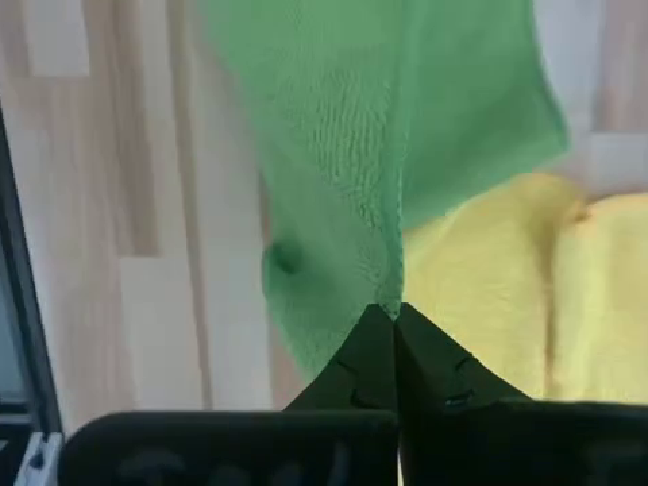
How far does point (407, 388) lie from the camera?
0.079 metres

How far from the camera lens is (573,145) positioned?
22.3 centimetres

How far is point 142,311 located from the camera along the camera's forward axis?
266 mm

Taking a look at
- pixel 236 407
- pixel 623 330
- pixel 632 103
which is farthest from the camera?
pixel 236 407

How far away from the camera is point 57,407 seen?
0.287 m

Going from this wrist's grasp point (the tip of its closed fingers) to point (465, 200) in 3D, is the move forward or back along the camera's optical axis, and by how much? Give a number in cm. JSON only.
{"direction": "forward", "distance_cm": 11.9}

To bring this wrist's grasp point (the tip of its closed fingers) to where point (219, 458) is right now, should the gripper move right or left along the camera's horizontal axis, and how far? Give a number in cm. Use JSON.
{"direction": "left", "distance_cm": 2.3}

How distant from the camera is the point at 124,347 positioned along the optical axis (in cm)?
27.3

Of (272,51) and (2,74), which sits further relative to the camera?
(2,74)

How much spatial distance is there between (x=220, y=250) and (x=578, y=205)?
0.197 metres

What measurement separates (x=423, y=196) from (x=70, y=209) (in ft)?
0.652

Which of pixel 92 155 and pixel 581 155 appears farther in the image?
pixel 92 155

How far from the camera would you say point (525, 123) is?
0.220 m

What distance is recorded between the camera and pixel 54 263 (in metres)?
0.264

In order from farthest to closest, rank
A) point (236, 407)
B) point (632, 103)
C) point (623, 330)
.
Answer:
point (236, 407) → point (623, 330) → point (632, 103)

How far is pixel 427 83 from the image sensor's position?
8.51 inches

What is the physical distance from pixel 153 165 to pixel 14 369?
0.547 ft

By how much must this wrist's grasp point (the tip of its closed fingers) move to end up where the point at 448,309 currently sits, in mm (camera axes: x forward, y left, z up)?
(137, -56, -19)

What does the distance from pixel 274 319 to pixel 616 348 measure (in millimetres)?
196

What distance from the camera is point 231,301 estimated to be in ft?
0.853

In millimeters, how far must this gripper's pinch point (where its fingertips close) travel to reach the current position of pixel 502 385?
46

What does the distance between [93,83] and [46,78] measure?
2.6 cm

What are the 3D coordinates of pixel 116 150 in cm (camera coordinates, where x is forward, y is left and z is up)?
(24.4, 11.4, 5.1)

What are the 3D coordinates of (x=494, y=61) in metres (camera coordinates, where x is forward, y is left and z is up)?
(0.216, -0.085, 0.091)

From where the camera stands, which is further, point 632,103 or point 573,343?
point 573,343

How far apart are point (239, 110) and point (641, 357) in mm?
261

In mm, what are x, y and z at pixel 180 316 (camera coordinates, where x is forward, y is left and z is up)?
(265, 86, -44)
